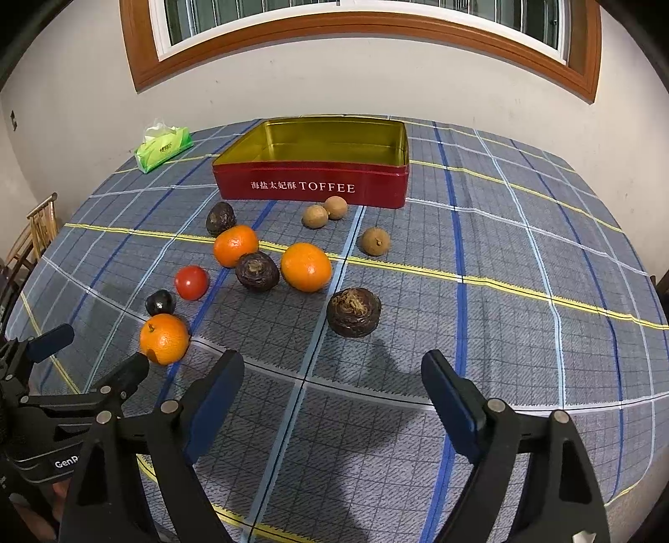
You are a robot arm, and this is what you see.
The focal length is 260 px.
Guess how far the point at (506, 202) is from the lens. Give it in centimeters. Close to 28.0 centimeters.
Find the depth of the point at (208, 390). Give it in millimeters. It's about 76 millimeters away.
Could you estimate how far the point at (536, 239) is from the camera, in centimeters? About 23.5 centimeters from the camera.
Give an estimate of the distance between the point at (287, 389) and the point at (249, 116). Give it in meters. Close to 0.806 meters.
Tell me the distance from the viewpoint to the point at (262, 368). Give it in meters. Approximately 0.170 meters.
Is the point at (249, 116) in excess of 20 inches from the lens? yep
